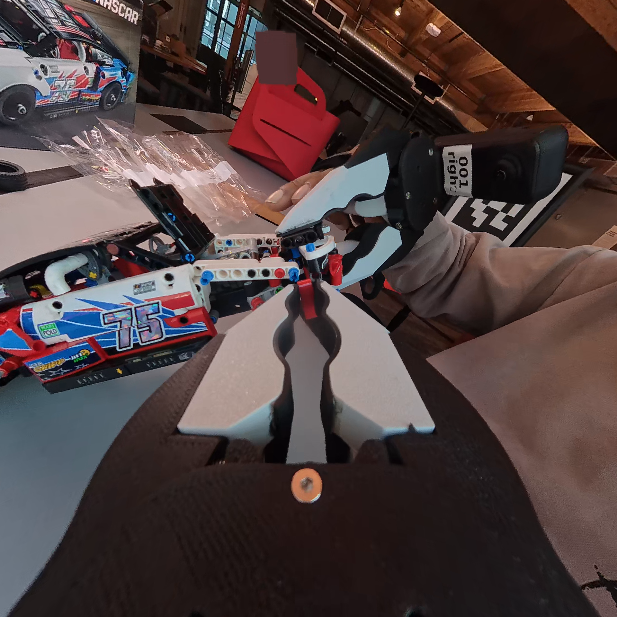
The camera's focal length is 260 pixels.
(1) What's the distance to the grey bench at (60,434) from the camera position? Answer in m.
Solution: About 0.191 metres.
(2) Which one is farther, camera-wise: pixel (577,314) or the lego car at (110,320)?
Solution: Pixel (577,314).
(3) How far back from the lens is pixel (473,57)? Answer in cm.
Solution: About 481.4 centimetres.
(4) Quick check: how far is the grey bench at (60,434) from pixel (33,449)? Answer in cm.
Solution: About 1.4 centimetres.
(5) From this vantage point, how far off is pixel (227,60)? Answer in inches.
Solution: About 181.9 inches.
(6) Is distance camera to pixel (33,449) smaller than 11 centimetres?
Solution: No.
